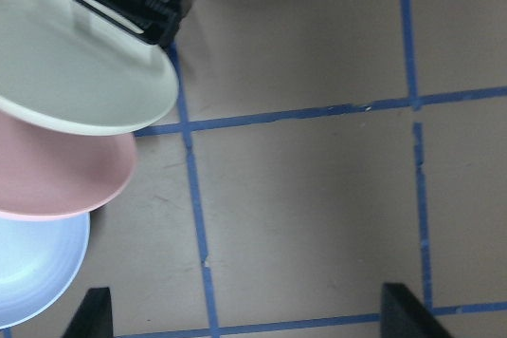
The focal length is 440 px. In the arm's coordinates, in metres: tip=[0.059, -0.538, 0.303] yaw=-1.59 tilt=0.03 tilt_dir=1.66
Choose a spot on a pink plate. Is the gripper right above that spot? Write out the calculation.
Pink plate: at (2, 165)
Where the gripper would land: (230, 157)
Error right in the image ≈ -0.185 m
Error up in the image ≈ 0.016 m
Image right, in the arm's axes = (cos(yaw), sin(yaw)) = (cos(-1.59), sin(-1.59)) = (-0.019, -1.000)
Image up, in the arm's axes = (-sin(yaw), cos(yaw)) = (1.000, -0.019)
Move = error right · image right + error up · image up = -0.185 · (-0.019, -1.000) + 0.016 · (1.000, -0.019) = (0.020, 0.185) m
Target = tip + move = (0.059, -0.538) + (0.020, 0.185) = (0.079, -0.353) m
Distance to move = √(0.020² + 0.185²) = 0.186 m
Lined up (within 0.02 m)? 0.186 ≥ 0.02, so no
